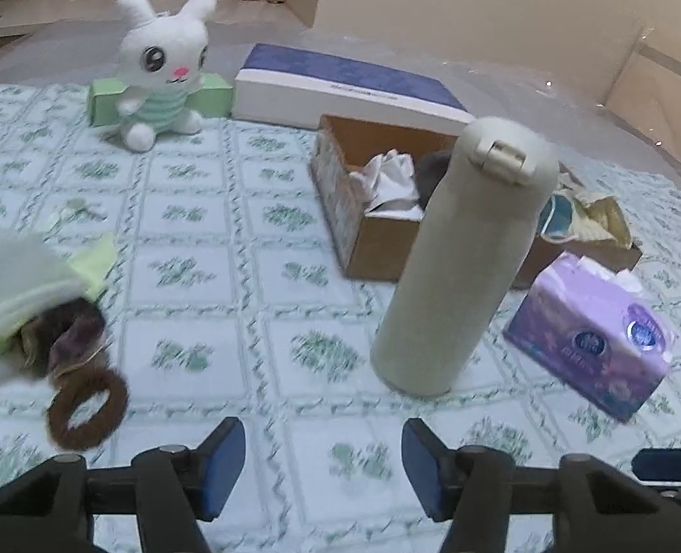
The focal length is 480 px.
<question>Between the spot at pixel (155, 16) and the table near (236, 290), which is further from where the shot was taken?</question>
<answer>the spot at pixel (155, 16)</answer>
<question>Between the cardboard box near (345, 225) and the pale green sock near (17, 283), which is further from where the shot was taken?</question>
<answer>the cardboard box</answer>
<question>Between the blue-and-white flat box near (349, 87) and the spot at pixel (598, 437), which is further from where the shot was taken?</question>
<answer>the blue-and-white flat box near (349, 87)</answer>
<question>Between the white plush rabbit near (162, 67) and the spot at pixel (440, 368), which is further from where the shot was taken?</question>
<answer>the white plush rabbit near (162, 67)</answer>
<question>Between the spot at pixel (450, 383) and the spot at pixel (539, 19), which is further from where the shot was taken?</question>
<answer>the spot at pixel (539, 19)</answer>
<question>Between the spot at pixel (172, 60) and the spot at pixel (636, 343), which is further from where the shot was taken?</question>
<answer>the spot at pixel (172, 60)</answer>
